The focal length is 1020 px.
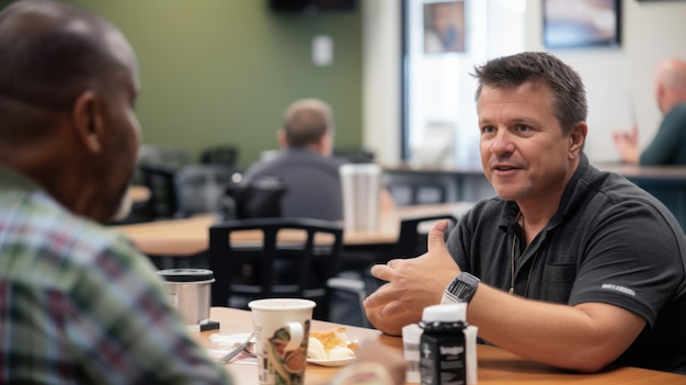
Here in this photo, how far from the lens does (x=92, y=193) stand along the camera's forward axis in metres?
1.21

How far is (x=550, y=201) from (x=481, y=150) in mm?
202

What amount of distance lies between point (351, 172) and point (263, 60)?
5266 mm

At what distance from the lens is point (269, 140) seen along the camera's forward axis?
9945mm

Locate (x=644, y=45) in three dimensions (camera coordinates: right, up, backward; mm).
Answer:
(2419, 1177, -8180)

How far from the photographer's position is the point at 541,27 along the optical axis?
884 centimetres

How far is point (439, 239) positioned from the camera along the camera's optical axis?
2.10 meters

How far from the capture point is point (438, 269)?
2051 millimetres

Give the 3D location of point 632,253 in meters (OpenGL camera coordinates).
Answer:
(0.59, -0.12, -2.08)

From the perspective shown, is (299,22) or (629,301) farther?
(299,22)

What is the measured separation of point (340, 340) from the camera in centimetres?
209

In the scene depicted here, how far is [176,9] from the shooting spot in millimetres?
9352

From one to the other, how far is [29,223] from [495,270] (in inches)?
59.5

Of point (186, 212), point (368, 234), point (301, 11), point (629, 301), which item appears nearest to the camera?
point (629, 301)

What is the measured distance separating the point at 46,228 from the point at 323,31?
9240mm

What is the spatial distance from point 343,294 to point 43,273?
4225mm

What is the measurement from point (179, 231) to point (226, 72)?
16.6 ft

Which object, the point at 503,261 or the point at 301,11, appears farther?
the point at 301,11

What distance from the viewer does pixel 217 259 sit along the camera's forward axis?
3705 millimetres

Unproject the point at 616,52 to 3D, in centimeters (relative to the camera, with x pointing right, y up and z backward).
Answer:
(225, 115, -838)

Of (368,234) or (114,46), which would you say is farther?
(368,234)

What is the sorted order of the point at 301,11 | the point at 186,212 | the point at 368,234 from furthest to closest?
the point at 301,11, the point at 186,212, the point at 368,234

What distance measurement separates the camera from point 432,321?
5.51ft
